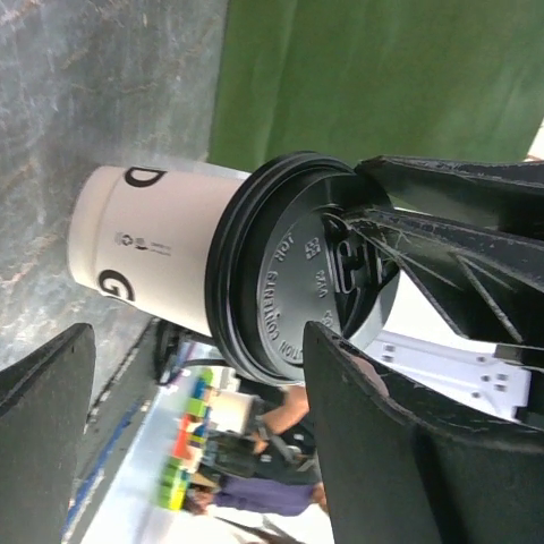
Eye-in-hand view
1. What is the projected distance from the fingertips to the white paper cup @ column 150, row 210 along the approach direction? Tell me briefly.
I'd say 6.8 cm.
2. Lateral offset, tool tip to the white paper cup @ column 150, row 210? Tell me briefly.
About 1.9 cm left.
